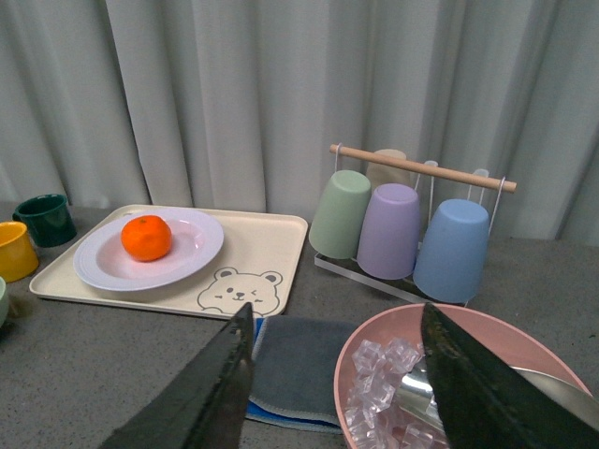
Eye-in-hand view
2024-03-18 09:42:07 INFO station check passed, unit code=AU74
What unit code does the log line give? AU74
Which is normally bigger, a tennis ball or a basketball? A basketball
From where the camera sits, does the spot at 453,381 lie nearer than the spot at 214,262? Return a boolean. true
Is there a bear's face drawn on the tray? Yes, there is.
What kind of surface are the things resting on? A dark grey tabletop
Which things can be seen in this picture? There is an orange on a plate, a cream tray, several cups, a rack, a folded cloth, and a pink bowl holding clear ice-like cubes and a metal object.
